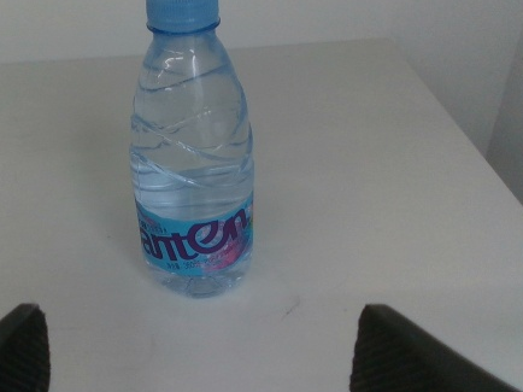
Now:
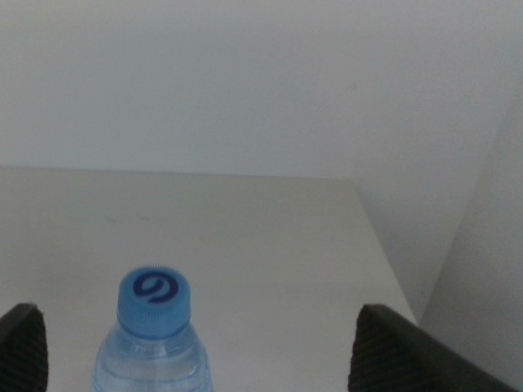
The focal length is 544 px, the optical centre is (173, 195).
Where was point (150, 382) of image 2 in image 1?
[186, 94]
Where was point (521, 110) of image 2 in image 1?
out of view
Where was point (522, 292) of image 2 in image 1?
out of view
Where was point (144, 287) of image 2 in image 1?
out of view
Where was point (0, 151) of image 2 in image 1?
[34, 48]
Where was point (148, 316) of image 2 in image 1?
[176, 5]
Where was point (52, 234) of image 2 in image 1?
[90, 106]
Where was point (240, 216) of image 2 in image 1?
[275, 76]
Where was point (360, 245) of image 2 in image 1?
[402, 84]
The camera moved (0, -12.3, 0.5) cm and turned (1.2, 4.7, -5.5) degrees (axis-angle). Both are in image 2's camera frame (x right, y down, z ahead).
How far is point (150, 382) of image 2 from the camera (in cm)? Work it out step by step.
Match in image 1: (186, 94)
Lens distortion: small
With the camera's turn undone = (186, 94) rotated by (-1.2, -4.7, 5.5) degrees = (150, 105)
Shift in y = 105 - 382 = -277 px
Pixels from centre = 105 - 195 = -90 px
Depth = (focal length · move down - pixels from centre · move ahead) / shift = (544 · (-12.3) - (-90) · 0.5) / (-277) = (-6691.2 - (-45)) / (-277) = -6646.2 / (-277) = 24.0 cm
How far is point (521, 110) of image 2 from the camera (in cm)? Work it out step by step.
Match in image 1: out of view, so can't triangulate
Depth ≈ 55.3 cm
